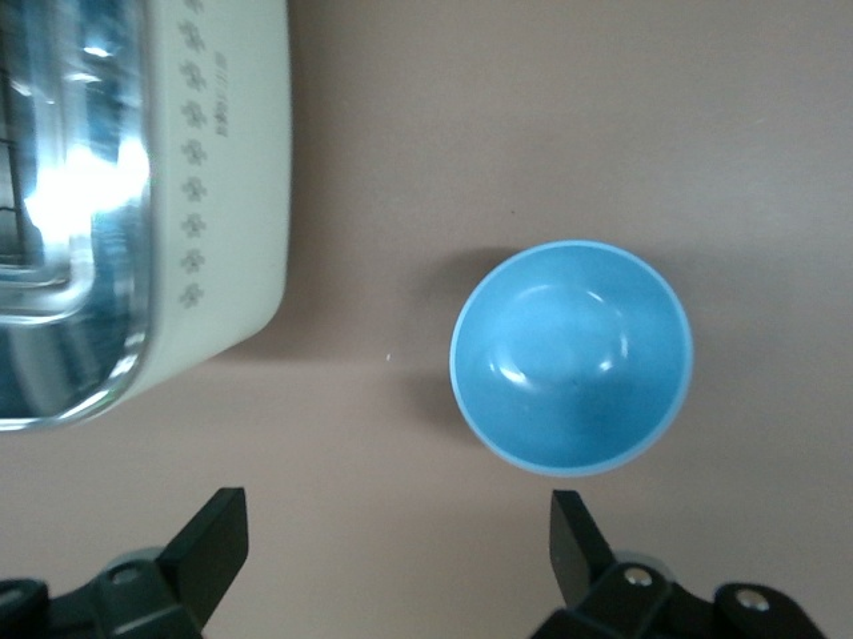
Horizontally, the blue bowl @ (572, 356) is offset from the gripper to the right.
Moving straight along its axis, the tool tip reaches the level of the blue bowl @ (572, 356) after 16.4 cm.
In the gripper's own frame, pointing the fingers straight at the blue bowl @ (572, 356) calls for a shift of 9.9 cm to the right and 2.8 cm up.
